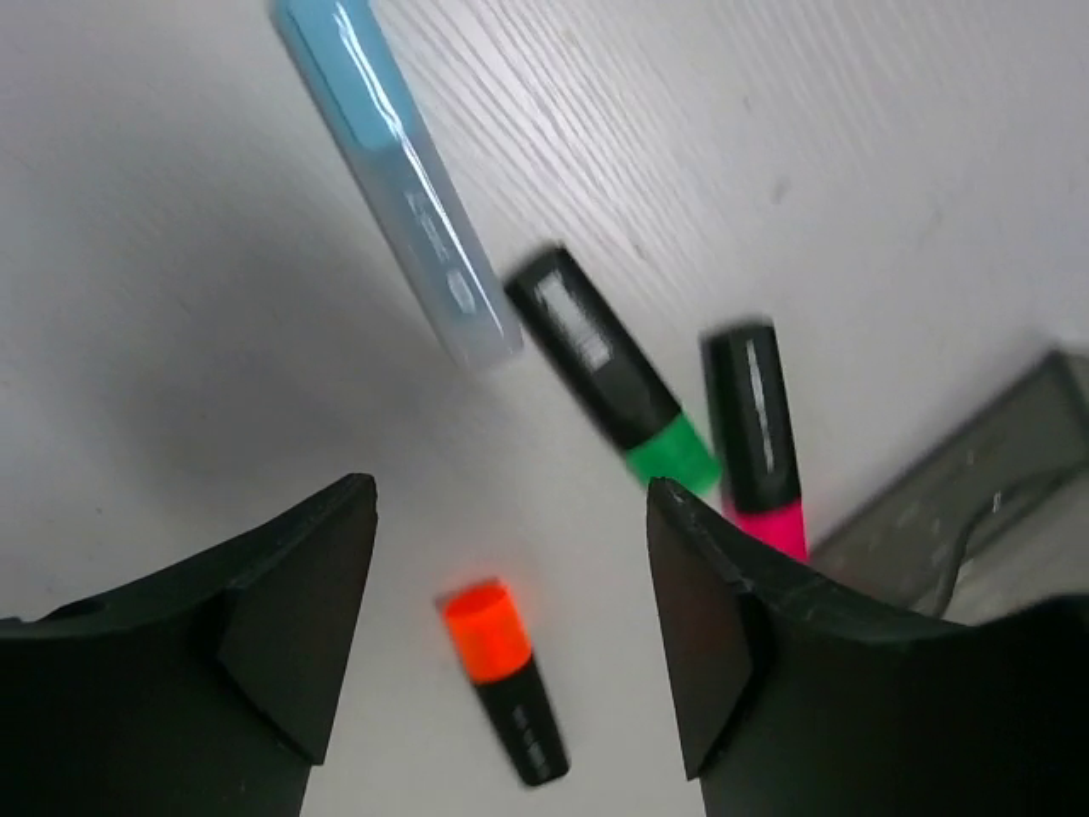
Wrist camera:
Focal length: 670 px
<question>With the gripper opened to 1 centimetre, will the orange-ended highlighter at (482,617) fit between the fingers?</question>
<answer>No.</answer>
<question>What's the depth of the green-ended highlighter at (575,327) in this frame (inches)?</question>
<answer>In camera coordinates, the green-ended highlighter at (575,327) has a depth of 8.5 inches.</answer>
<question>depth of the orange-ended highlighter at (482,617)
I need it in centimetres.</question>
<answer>In this image, the depth of the orange-ended highlighter at (482,617) is roughly 24.6 centimetres.</answer>
